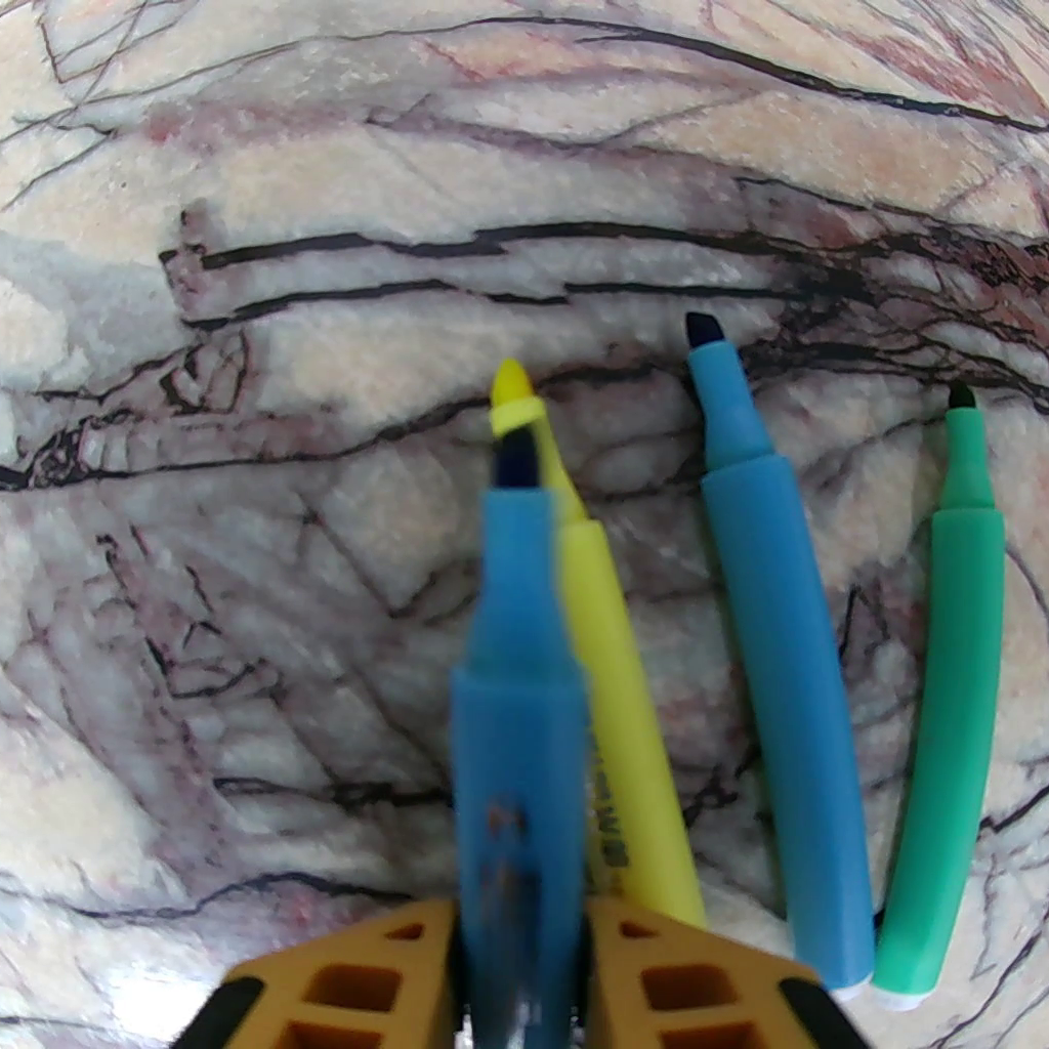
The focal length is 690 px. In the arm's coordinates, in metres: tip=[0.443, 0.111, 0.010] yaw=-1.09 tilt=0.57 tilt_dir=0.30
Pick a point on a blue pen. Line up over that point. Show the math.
Blue pen: pixel (752, 497)
Where the gripper would land: (542, 872)
Error right in the image ≈ 0.030 m
Error up in the image ≈ 0.054 m
Image right, in the arm's axes = (cos(yaw), sin(yaw)) = (cos(-1.09), sin(-1.09)) = (0.462, -0.887)
Image up, in the arm's axes = (-sin(yaw), cos(yaw)) = (0.887, 0.462)
Move = error right × image right + error up × image up = 0.030 × (0.462, -0.887) + 0.054 × (0.887, 0.462) = (0.062, -0.002) m
Target = tip + move = (0.443, 0.111) + (0.062, -0.002) = (0.505, 0.109) m
Length of the move = √(0.062² + (-0.002)²) = 0.062 m
Lined up to begin with (within 0.02 m)? 0.062 ≥ 0.02, so no
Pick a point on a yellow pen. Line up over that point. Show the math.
Yellow pen: pixel (638, 850)
Where the gripper would land: (542, 872)
Error right in the image ≈ 0.013 m
Error up in the image ≈ 0.005 m
Image right, in the arm's axes = (cos(yaw), sin(yaw)) = (cos(-1.09), sin(-1.09)) = (0.462, -0.887)
Image up, in the arm's axes = (-sin(yaw), cos(yaw)) = (0.887, 0.462)
Move = error right × image right + error up × image up = 0.013 × (0.462, -0.887) + 0.005 × (0.887, 0.462) = (0.010, -0.009) m
Target = tip + move = (0.443, 0.111) + (0.010, -0.009) = (0.453, 0.102) m
Length of the move = √(0.010² + (-0.009)²) = 0.013 m
Lined up to begin with (within 0.02 m)? 0.013 < 0.02, so yes
